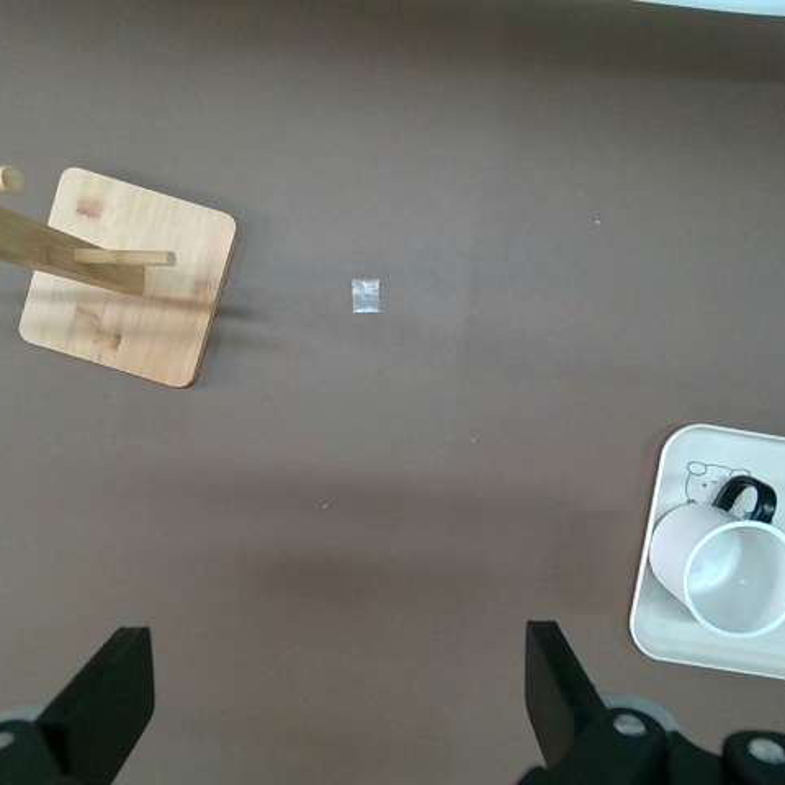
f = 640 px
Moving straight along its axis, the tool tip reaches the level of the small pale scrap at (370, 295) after 41 cm.
